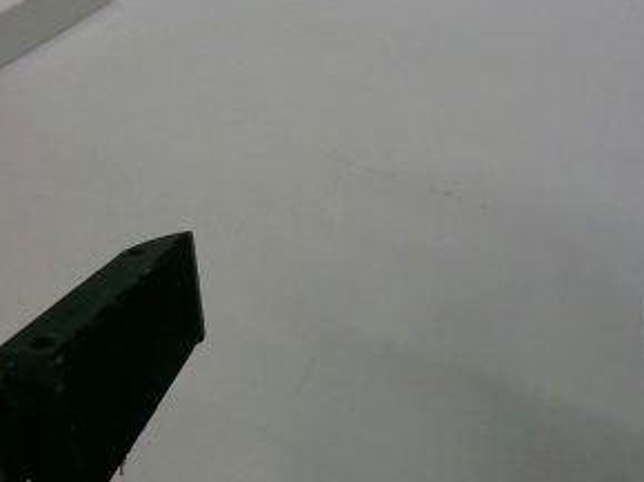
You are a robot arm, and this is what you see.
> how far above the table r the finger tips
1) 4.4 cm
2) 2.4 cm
1
